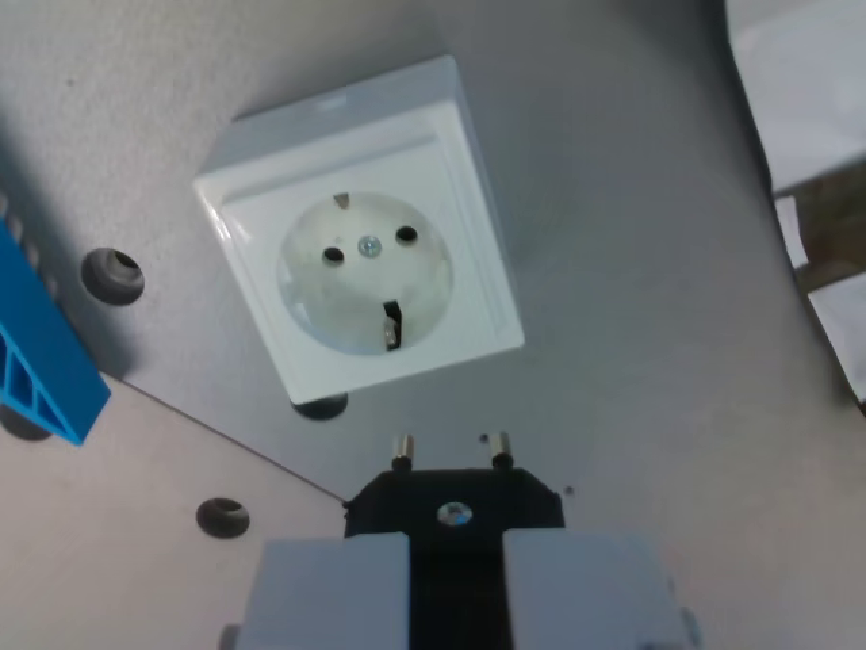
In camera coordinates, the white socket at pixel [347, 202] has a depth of 17.9 cm.
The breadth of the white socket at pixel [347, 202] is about 5.9 cm.
